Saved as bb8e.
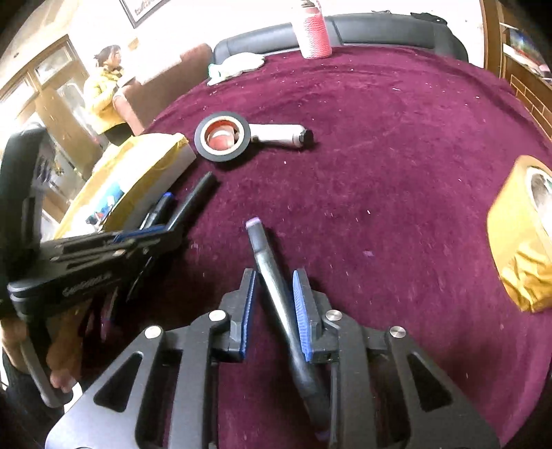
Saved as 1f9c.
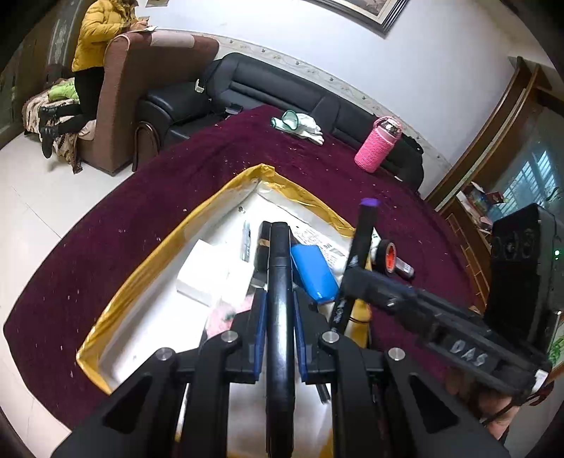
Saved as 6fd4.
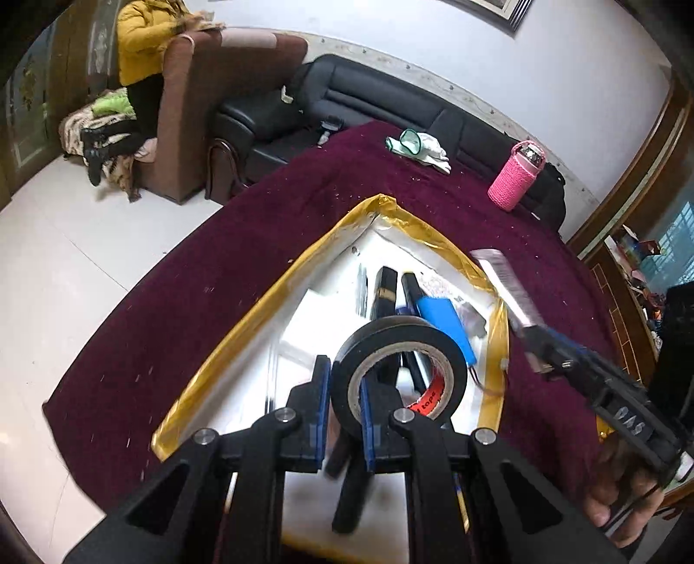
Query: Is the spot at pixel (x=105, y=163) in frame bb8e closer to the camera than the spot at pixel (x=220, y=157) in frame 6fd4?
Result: Yep
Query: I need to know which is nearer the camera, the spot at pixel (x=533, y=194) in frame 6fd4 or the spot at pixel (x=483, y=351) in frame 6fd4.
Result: The spot at pixel (x=483, y=351) in frame 6fd4
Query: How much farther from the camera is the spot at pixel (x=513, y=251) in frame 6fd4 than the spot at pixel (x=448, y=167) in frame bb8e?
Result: 29.9 cm
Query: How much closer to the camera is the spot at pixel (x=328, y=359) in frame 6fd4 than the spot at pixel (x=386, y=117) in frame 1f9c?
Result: 40.7 cm
